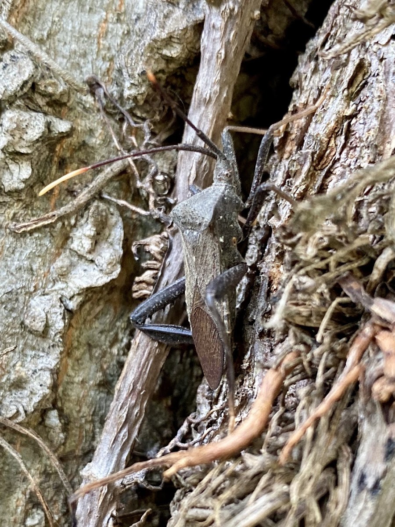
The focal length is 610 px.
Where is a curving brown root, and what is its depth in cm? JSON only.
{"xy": [219, 446], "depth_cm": 5.6}
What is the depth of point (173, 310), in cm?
8.2
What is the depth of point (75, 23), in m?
0.080
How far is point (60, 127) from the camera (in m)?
0.077
